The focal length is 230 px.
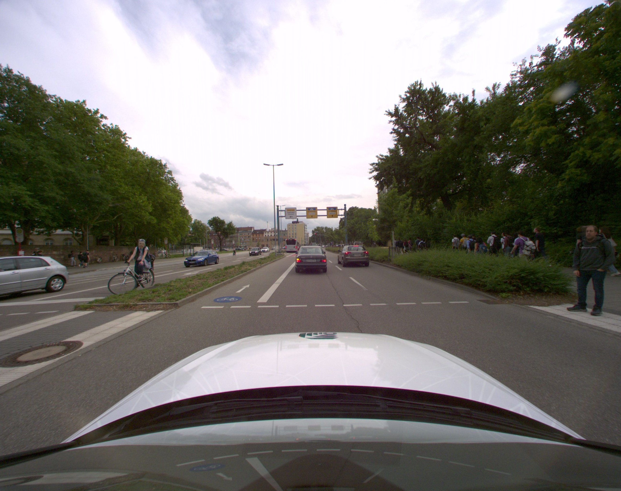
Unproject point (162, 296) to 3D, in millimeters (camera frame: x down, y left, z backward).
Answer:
(1415, 4173, -6364)

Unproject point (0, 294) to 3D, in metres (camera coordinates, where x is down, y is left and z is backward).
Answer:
(1.59, 10.01, -7.40)

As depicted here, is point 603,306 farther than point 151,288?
No

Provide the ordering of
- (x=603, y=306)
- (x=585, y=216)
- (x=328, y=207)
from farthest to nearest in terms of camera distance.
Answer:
1. (x=328, y=207)
2. (x=585, y=216)
3. (x=603, y=306)

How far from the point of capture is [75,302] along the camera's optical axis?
260 inches

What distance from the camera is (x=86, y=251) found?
22329 mm

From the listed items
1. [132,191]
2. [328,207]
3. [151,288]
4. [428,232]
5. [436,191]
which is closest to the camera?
[151,288]

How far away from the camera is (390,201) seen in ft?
52.3

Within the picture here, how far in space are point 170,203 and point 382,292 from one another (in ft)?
110

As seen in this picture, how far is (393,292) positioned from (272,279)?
5.20 metres

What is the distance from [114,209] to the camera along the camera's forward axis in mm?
30695

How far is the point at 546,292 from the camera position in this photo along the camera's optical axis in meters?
6.09

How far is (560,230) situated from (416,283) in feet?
31.3

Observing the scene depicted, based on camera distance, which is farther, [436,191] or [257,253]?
[257,253]

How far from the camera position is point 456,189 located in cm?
2678

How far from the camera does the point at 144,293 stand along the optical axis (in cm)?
697

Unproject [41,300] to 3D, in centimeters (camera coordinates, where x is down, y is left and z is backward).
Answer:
(173, 857, -728)

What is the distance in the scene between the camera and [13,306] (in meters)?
6.34

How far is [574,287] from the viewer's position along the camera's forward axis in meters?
5.79

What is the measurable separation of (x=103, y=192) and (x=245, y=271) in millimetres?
21372

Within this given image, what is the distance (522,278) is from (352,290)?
464 cm

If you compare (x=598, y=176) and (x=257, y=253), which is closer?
(x=598, y=176)

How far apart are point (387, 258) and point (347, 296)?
416 inches
